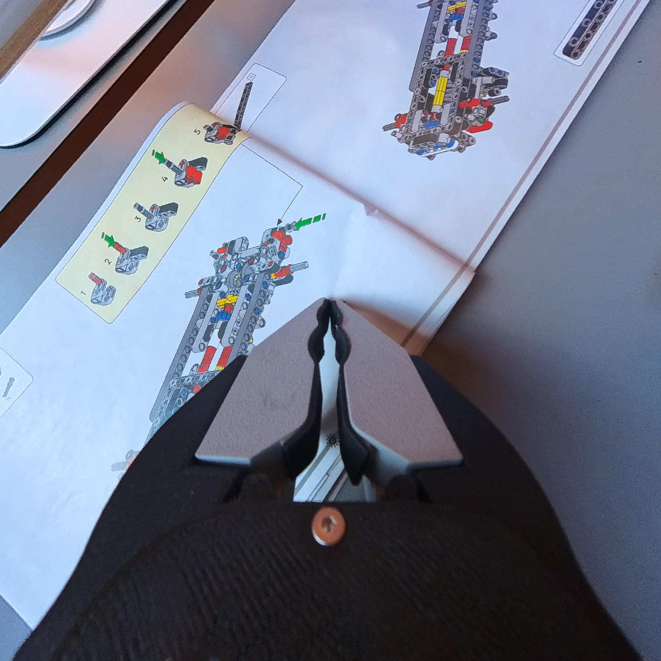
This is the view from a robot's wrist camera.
In camera coordinates, the open instruction booklet near [359, 159] has a depth of 16 cm.
The depth at the surface at [645, 396] is 13 cm.
The distance separating the open instruction booklet near [359, 159] and the flat silvery plate near [45, 80] is roughly 24 cm.
From the viewpoint of this photo, the surface at [263, 289] is 15 cm away.
In this image, the depth of the flat silvery plate near [45, 80] is roughly 20 cm.
Of the surface at [460, 475] and the surface at [488, 153], the one in front from the camera's view is the surface at [460, 475].
The surface at [377, 214] is at a depth of 14 cm.
From the surface at [645, 396] to the surface at [263, 289] it is 19 cm.
